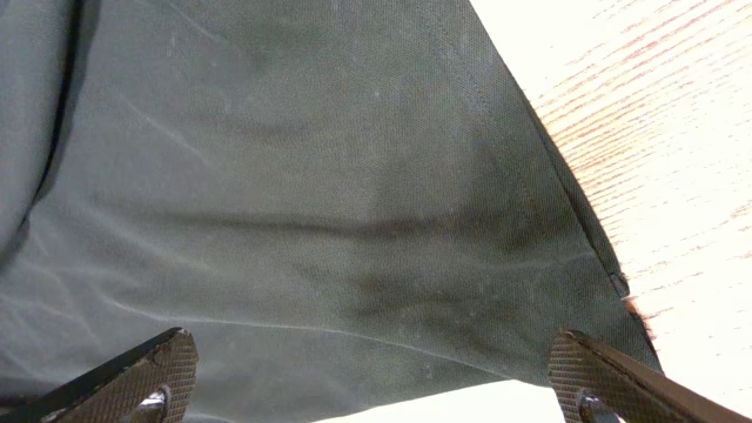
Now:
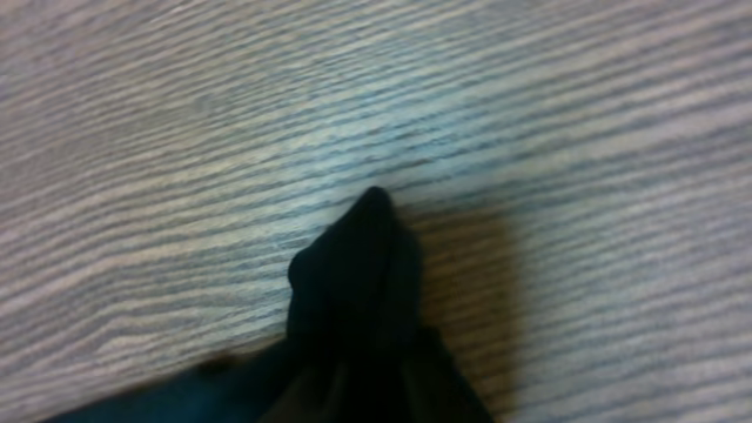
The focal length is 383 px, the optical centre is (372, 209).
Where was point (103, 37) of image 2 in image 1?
out of view
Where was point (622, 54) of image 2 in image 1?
out of view
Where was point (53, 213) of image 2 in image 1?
out of view
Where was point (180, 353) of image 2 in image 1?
out of view
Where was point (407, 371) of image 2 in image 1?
on the gripper
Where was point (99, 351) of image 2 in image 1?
out of view
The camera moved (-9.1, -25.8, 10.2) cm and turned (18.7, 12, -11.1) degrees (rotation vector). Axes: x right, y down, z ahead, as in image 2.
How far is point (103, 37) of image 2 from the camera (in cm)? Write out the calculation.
Same point in image 1: out of view, so can't triangulate
Depth ≈ 11.9 cm
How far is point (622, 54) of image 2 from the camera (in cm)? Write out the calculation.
Same point in image 1: out of view, so can't triangulate
Depth ≈ 9.9 cm
